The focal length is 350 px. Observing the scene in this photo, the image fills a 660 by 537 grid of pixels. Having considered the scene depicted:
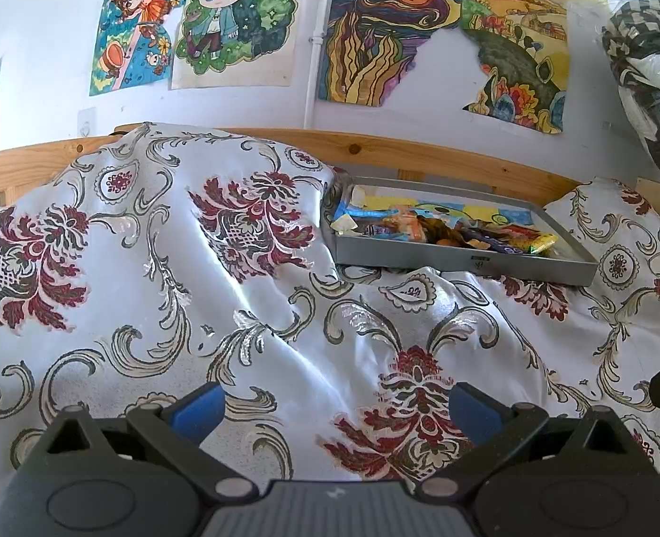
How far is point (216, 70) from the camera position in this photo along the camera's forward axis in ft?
2.019

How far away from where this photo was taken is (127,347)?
23.9cm

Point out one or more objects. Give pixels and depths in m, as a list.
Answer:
- tray (458, 262): 0.385 m

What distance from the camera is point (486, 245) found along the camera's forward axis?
0.385 meters

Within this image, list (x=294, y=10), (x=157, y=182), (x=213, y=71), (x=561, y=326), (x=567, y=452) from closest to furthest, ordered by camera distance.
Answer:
(x=567, y=452) < (x=561, y=326) < (x=157, y=182) < (x=294, y=10) < (x=213, y=71)

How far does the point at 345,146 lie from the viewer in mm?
598

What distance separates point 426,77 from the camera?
1.983 ft

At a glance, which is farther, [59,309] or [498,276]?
[498,276]

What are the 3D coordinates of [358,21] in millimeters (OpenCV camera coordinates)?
(53, -493, 570)

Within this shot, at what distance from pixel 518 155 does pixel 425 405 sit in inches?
23.81

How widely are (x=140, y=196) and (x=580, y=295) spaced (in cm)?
54.7

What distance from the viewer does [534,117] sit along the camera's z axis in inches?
23.91

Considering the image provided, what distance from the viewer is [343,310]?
319 mm

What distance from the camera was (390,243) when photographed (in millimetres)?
388

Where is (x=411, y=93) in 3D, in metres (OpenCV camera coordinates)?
(0.158, -0.349, 0.619)

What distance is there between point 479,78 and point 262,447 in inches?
28.62

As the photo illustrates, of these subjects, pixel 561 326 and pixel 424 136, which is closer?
pixel 561 326

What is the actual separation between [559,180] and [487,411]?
67.2cm
